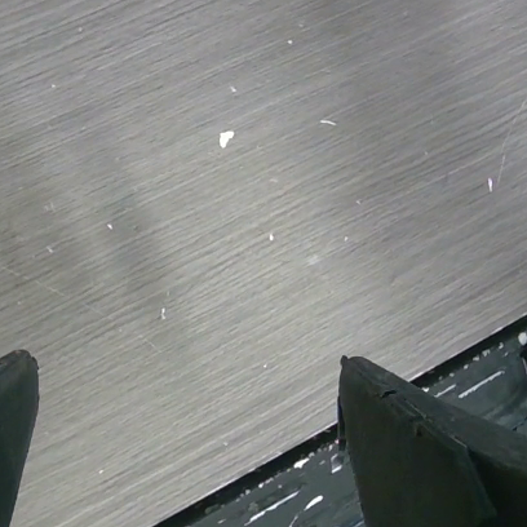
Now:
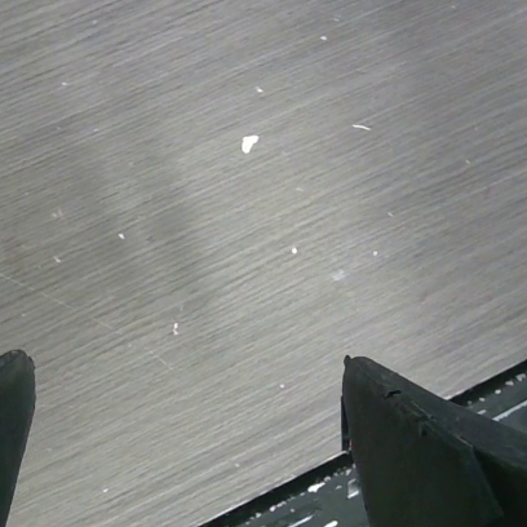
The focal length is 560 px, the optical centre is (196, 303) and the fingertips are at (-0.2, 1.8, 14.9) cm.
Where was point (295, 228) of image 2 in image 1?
[270, 217]
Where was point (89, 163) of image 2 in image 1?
[78, 158]
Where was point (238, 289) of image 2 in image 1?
[220, 275]
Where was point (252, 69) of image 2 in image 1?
[226, 70]
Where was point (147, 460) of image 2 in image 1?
[140, 441]
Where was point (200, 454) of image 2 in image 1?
[191, 433]
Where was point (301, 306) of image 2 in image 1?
[280, 289]
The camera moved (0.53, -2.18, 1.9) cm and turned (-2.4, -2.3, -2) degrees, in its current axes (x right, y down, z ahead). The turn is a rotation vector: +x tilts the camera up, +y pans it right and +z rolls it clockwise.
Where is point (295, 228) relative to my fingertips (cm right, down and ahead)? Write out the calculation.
In image 1: (270, 217)
Lens distortion: small
With the camera's turn undone = (270, 217) rotated by (2.4, 2.3, 2) degrees = (297, 195)
Disparity in y = 195 - 228 = -33 px
Pixels from centre = 195 - 303 = -108 px
Depth = (focal length × move down - pixels from centre × move ahead) / disparity = (560 × (-2.18) - (-108) × 1.9) / (-33) = (-1220.8 - (-205.2)) / (-33) = -1015.6 / (-33) = 30.8 cm
Right of the camera = (x - centre x) × depth / focal length = (295 - 196) × 30.8 / 560 = 5.4 cm
Down from the camera = (y - centre y) × depth / focal length = (228 - 303) × 30.8 / 560 = -4.1 cm
Offset = (right, down, depth) - fingertips = (5.4, -4.1, 30.8) - (-0.2, 1.8, 14.9) = (5.6, -5.9, 15.9) cm
Between the fingers? no
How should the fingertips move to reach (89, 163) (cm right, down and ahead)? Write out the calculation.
In image 1: (78, 158)
Lens distortion: small
With the camera's turn undone = (78, 158) rotated by (2.4, 2.3, 2) degrees = (106, 130)
Disparity in y = 130 - 163 = -33 px
Pixels from centre = 130 - 303 = -173 px
Depth = (focal length × move down - pixels from centre × move ahead) / disparity = (560 × (-2.18) - (-173) × 1.9) / (-33) = (-1220.8 - (-328.7)) / (-33) = -892.1 / (-33) = 27.0 cm
Right of the camera = (x - centre x) × depth / focal length = (89 - 196) × 27.0 / 560 = -5.2 cm
Down from the camera = (y - centre y) × depth / focal length = (163 - 303) × 27.0 / 560 = -6.8 cm
Offset = (right, down, depth) - fingertips = (-5.2, -6.8, 27.0) - (-0.2, 1.8, 14.9) = (-5.0, -8.6, 12.1) cm
Between the fingers? no
